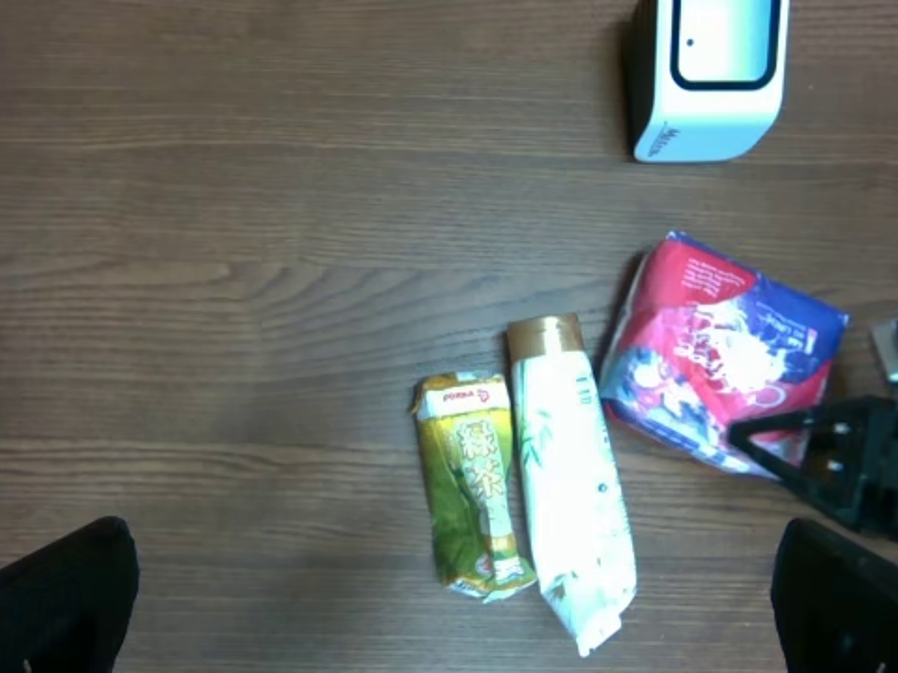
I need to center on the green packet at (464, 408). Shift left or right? right
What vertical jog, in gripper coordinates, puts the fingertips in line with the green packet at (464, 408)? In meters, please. 0.130 down
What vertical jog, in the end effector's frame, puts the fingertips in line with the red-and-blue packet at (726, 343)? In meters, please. 0.095 down
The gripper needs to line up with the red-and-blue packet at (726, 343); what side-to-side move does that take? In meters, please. 0.174 to the right
